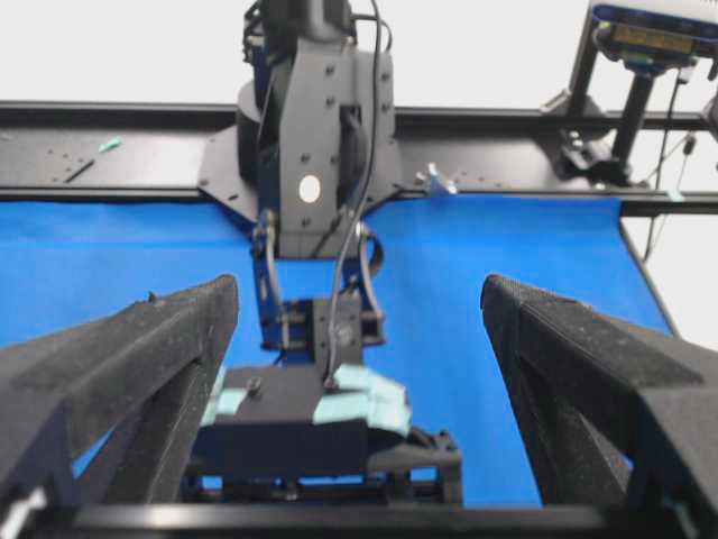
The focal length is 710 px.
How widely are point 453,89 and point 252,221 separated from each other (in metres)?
0.368

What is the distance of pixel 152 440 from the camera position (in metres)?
0.132

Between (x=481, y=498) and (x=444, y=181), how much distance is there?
0.331 metres

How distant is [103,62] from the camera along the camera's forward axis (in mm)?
870

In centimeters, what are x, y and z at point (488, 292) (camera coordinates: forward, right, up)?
(15.6, 3.1, -0.6)

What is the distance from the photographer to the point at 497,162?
78.4 cm

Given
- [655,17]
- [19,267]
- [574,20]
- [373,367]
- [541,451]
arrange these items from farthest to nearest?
[574,20]
[19,267]
[373,367]
[655,17]
[541,451]

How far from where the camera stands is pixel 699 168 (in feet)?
2.598

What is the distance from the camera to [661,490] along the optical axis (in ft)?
0.282

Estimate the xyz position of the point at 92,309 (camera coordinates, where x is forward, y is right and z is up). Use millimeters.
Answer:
(594, -212, -38)

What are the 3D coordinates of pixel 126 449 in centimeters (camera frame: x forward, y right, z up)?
(13.1, -4.1, -3.4)

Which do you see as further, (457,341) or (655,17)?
(457,341)

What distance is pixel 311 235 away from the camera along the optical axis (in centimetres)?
37.9

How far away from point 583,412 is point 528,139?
757mm

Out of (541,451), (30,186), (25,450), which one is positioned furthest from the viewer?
(30,186)

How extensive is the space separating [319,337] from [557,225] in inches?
16.52

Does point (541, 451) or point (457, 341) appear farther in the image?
point (457, 341)

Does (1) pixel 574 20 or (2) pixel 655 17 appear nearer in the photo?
(2) pixel 655 17

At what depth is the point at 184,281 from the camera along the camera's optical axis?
0.622 metres

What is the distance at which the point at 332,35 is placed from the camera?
1.220 feet

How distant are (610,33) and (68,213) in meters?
0.494

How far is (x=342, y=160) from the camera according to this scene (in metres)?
0.381

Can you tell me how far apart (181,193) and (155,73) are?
0.260 m
